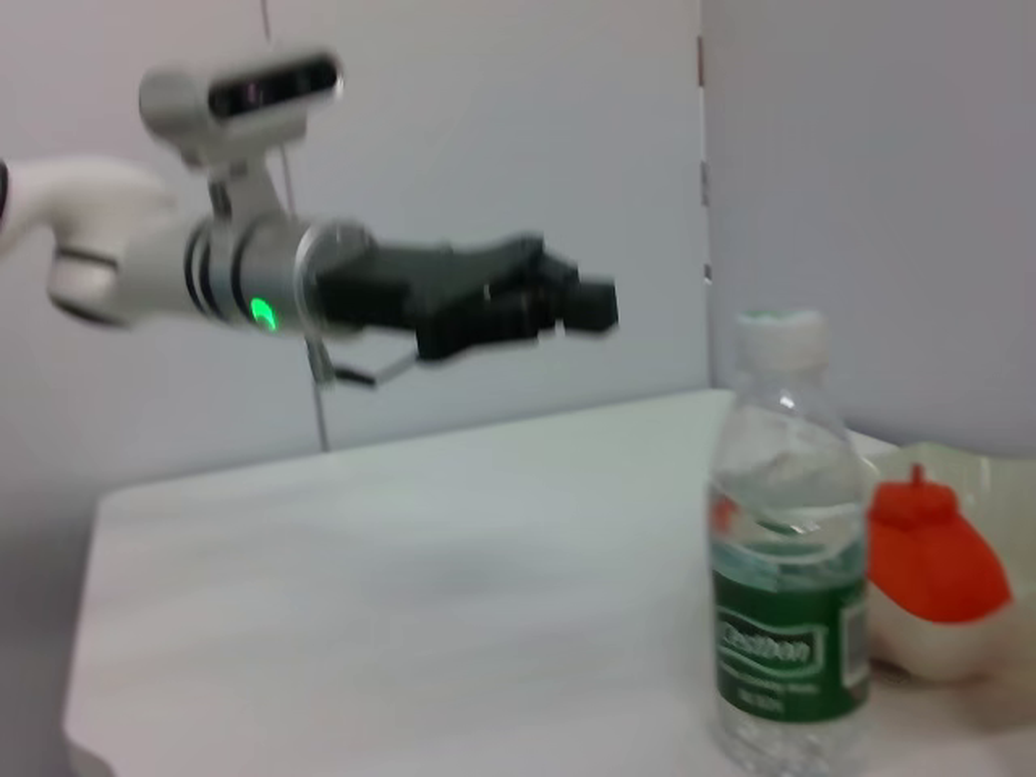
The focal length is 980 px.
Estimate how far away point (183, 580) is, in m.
0.614
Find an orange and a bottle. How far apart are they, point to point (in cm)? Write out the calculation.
Orange: pixel (931, 559), depth ≈ 43.6 cm
Bottle: pixel (785, 552), depth ≈ 35.6 cm
Difference across the image ≈ 8.6 cm
Depth difference = 43.6 - 35.6 = 8.0 cm
Total distance = √(difference across the image² + depth difference²) = √(8.6² + 8.0²) = 11.7 cm
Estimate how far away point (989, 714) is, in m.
0.415
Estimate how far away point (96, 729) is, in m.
0.453
